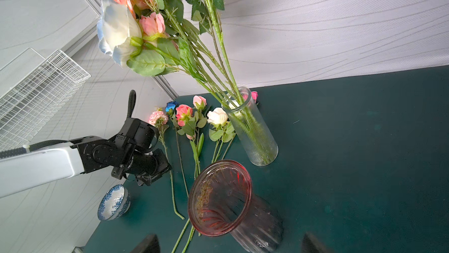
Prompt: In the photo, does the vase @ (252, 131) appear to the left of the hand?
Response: no

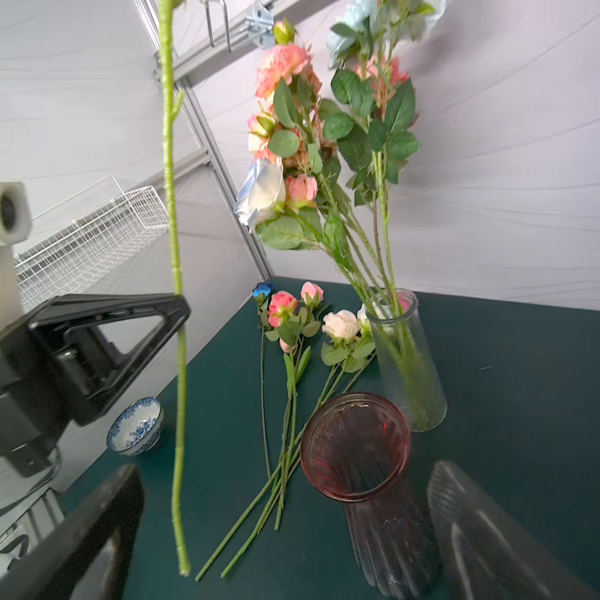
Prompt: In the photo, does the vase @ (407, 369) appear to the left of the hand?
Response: no

